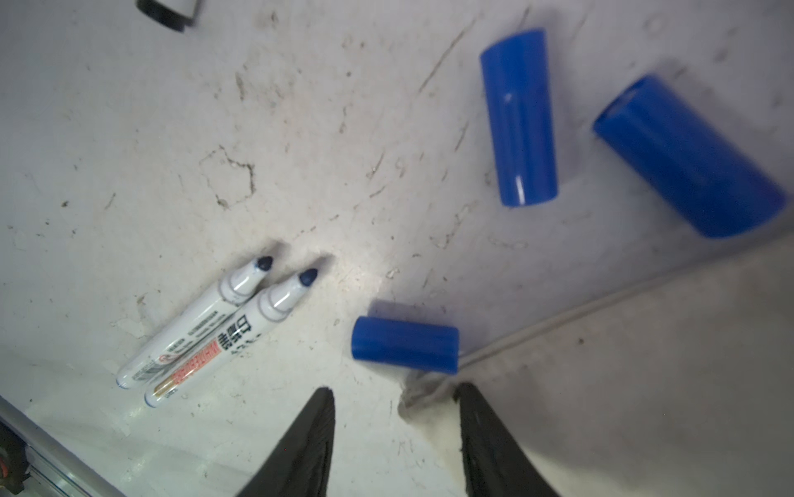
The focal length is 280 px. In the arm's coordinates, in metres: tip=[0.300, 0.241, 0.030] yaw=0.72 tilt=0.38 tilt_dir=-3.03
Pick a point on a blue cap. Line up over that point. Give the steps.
Blue cap: pixel (404, 344)
Spot straight below the gripper: (398, 375)
Error right in the image ≈ 0.004 m
Error up in the image ≈ 0.020 m
Image right, in the arm's axes = (cos(yaw), sin(yaw)) = (cos(0.72), sin(0.72)) = (0.752, 0.659)
Image up, in the arm's axes = (-sin(yaw), cos(yaw)) = (-0.659, 0.752)
Move = error right * image right + error up * image up = 0.004 * (0.752, 0.659) + 0.020 * (-0.659, 0.752) = (-0.010, 0.018) m
Target = tip + move = (0.300, 0.241) + (-0.010, 0.018) = (0.290, 0.259) m
Length of the move = sqrt((-0.010)^2 + 0.018^2) = 0.021 m
Lined up before the move (within 0.02 m)? 0.021 >= 0.02, so no
